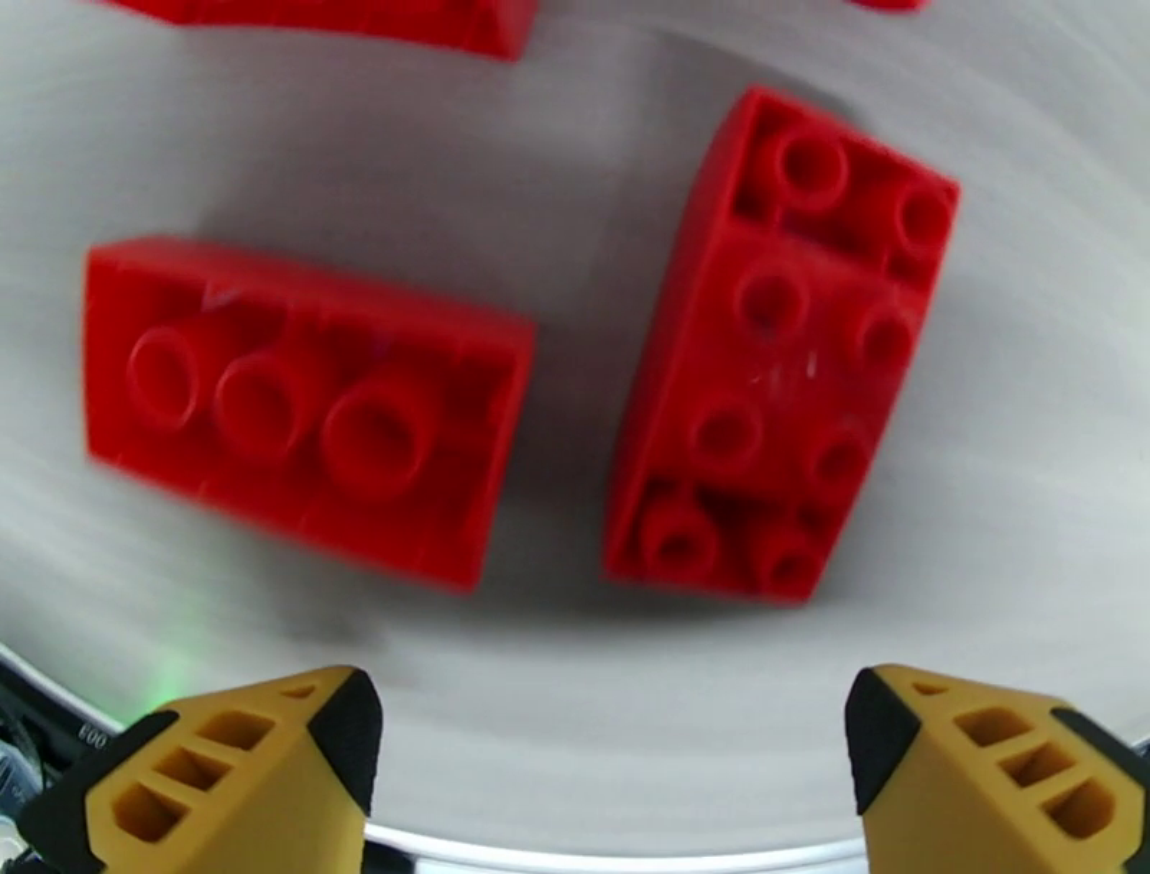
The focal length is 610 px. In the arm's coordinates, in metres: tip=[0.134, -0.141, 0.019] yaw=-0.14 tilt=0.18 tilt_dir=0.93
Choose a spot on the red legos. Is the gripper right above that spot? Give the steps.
Red legos: pixel (778, 344)
Where the gripper would land: (599, 659)
Error right in the image ≈ 0.018 m
Error up in the image ≈ 0.062 m
Image right, in the arm's axes = (cos(yaw), sin(yaw)) = (cos(-0.14), sin(-0.14)) = (0.990, -0.140)
Image up, in the arm's axes = (-sin(yaw), cos(yaw)) = (0.140, 0.990)
Move = error right * image right + error up * image up = 0.018 * (0.990, -0.140) + 0.062 * (0.140, 0.990) = (0.026, 0.059) m
Target = tip + move = (0.134, -0.141) + (0.026, 0.059) = (0.160, -0.082) m
Length of the move = sqrt(0.026^2 + 0.059^2) = 0.064 m
Lined up (within 0.02 m)? 0.064 >= 0.02, so no
